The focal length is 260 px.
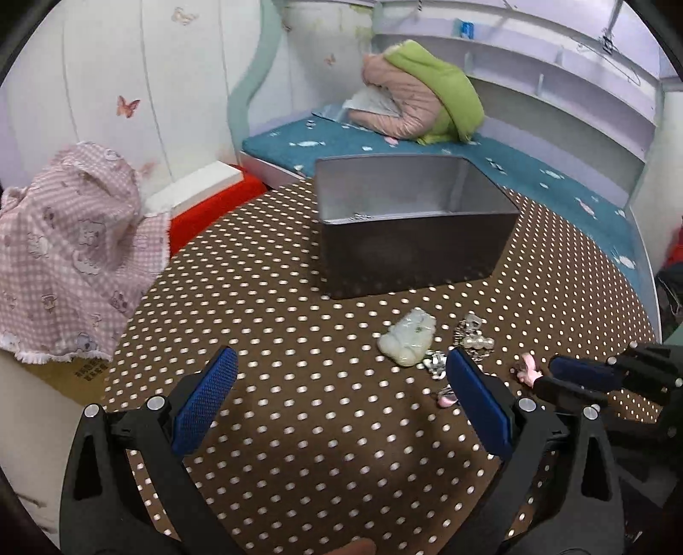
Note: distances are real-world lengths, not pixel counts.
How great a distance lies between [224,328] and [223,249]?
8.9cm

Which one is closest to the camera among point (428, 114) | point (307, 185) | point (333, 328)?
point (333, 328)

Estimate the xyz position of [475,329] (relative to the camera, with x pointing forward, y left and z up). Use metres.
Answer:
(0.165, -0.095, -0.038)

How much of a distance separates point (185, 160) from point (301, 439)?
140.0 cm

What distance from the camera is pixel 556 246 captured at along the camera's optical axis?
0.734 ft

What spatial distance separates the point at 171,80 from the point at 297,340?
134.9 centimetres

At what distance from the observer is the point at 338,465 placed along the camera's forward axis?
11.3 centimetres

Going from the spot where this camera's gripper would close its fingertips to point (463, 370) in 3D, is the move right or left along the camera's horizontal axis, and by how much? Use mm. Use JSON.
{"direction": "right", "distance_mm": 48}

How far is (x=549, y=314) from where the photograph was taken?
0.17 meters

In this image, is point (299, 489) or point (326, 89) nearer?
point (299, 489)

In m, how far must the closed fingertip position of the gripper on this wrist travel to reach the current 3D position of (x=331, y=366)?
0.03

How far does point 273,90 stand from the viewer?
116.9cm

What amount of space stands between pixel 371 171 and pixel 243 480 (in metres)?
0.24

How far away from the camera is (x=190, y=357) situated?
156 millimetres

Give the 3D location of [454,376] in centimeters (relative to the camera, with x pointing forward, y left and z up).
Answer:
(9.9, -4.8, -4.4)

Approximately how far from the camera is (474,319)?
0.17 metres

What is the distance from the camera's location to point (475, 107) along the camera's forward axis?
1006mm

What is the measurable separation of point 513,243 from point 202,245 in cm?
31.7

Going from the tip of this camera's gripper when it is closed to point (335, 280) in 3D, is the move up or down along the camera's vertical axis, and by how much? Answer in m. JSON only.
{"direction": "up", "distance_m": 0.031}

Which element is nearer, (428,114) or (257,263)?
(257,263)

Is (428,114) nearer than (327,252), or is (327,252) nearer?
(327,252)

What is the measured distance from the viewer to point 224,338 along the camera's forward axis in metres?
0.17

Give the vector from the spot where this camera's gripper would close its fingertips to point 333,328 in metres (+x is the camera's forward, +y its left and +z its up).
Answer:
(0.043, 0.006, -0.001)

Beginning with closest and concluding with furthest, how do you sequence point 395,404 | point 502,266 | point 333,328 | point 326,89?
point 395,404 → point 333,328 → point 502,266 → point 326,89

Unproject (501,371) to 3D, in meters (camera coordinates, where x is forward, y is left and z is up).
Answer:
(0.143, -0.107, -0.064)

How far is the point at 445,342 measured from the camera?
162mm

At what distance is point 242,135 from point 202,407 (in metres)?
1.47
